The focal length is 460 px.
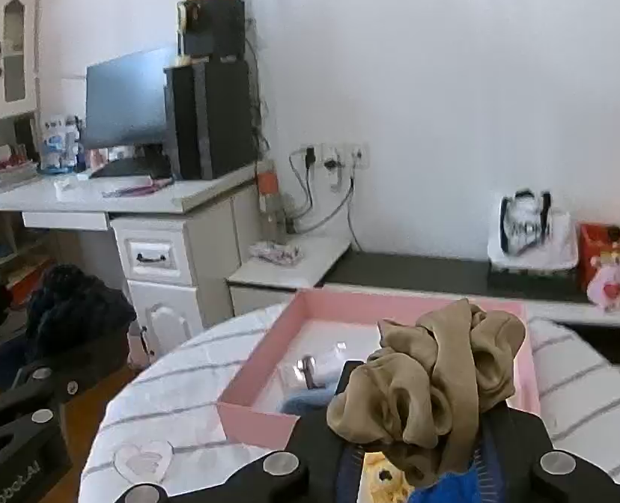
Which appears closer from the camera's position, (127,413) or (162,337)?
(127,413)

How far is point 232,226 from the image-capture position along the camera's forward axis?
1560 mm

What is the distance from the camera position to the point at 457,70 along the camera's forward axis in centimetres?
138.3

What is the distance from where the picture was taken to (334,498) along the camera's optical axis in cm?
7.5

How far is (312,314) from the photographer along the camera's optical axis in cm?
62.2

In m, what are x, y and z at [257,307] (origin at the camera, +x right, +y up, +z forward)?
(-0.175, -0.182, 1.514)

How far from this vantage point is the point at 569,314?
45.11 inches

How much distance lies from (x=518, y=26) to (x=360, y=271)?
97.9cm

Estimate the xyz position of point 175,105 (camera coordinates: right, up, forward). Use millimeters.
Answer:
(-469, 482, 1455)

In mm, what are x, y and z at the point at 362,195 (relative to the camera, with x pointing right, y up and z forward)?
(188, 204, 1669)

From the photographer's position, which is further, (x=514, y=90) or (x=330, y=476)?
(x=514, y=90)

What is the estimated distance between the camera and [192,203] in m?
1.357

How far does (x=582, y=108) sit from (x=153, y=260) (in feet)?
4.810

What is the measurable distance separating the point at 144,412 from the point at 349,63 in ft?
4.554

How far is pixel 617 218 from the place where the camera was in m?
1.311

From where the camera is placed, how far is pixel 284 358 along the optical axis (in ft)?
1.794

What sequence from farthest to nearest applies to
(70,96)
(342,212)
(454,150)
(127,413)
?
(70,96), (342,212), (454,150), (127,413)

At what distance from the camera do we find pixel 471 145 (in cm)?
144.9

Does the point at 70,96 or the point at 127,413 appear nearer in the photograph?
the point at 127,413

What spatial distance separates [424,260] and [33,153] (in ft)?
7.468

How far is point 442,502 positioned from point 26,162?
2.690 metres

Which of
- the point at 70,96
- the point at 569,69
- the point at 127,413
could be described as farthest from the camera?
the point at 70,96

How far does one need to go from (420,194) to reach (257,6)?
0.961 metres
